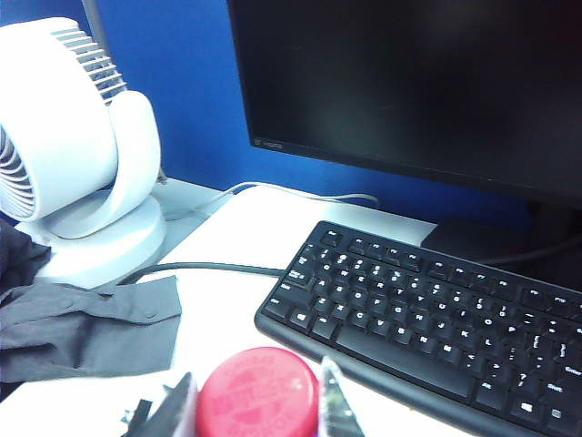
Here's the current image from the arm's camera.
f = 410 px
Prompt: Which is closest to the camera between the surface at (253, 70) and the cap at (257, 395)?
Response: the cap at (257, 395)

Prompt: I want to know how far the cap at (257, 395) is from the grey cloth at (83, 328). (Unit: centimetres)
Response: 34.2 centimetres

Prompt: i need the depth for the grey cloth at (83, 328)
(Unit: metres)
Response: 0.376 metres

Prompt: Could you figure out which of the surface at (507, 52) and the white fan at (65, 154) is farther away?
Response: the white fan at (65, 154)

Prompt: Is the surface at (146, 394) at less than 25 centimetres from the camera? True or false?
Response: false

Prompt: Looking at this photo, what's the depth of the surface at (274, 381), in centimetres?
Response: 9.7 centimetres

